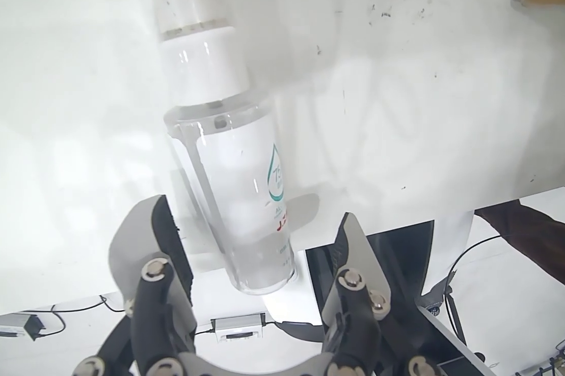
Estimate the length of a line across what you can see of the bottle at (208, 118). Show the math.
Physical size ≈ 3.8 cm
Endpoints: (168, 132), (268, 99)
Apparent size = √((268 - 168)² + (132 - 99)²) = 105 px
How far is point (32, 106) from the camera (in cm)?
9.7
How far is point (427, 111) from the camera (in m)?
0.118
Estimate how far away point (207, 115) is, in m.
0.079
